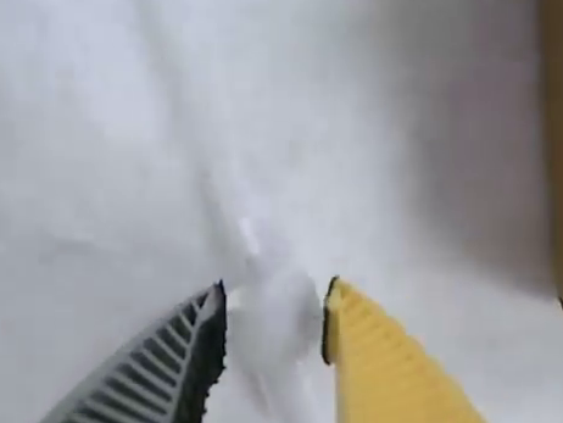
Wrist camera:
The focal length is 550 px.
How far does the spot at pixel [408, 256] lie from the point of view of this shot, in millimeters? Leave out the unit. 143
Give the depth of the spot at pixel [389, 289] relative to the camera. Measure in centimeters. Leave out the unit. 14.4
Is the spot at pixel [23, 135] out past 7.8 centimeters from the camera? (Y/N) Y.
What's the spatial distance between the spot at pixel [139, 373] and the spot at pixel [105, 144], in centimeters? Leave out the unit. 6.8
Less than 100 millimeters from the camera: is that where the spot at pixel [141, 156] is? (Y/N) N.
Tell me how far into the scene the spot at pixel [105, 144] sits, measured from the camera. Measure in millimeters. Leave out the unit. 143
